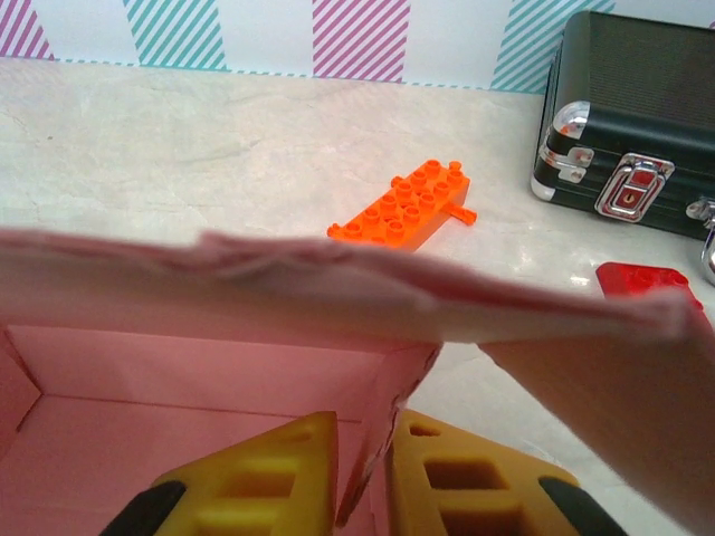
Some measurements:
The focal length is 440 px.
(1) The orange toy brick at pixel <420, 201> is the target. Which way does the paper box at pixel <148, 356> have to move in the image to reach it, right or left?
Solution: Right
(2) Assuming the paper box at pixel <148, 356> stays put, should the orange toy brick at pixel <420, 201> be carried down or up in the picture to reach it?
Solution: Down
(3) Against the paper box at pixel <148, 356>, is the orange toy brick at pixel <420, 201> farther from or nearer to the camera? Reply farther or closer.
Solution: Farther
